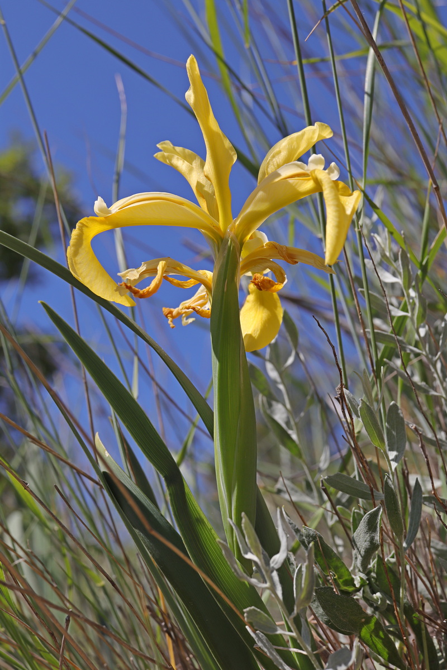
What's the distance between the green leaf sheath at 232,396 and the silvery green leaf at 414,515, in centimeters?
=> Around 5.8 cm.
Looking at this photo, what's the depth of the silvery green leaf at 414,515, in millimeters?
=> Around 185 mm.
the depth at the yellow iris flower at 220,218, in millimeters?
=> Around 230 mm.
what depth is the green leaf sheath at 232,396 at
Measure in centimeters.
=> Around 19.9 cm.
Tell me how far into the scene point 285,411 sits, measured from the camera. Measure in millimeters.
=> Around 295 mm.
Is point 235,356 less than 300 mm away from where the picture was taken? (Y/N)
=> Y.
